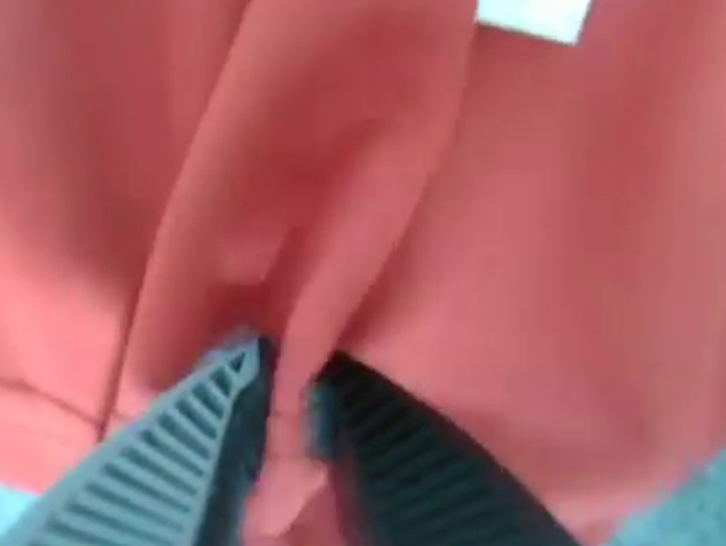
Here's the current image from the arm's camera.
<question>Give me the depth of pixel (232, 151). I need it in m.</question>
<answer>It's about 0.109 m away.</answer>
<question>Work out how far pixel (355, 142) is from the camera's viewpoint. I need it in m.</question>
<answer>Maybe 0.111 m.</answer>
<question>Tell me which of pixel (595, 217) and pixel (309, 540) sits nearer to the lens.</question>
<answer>Going with pixel (595, 217).</answer>
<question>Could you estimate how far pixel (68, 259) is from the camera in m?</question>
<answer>0.116 m, roughly.</answer>
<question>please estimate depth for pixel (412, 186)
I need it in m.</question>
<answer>Estimated at 0.114 m.</answer>
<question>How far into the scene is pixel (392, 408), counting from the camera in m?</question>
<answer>0.110 m or so.</answer>
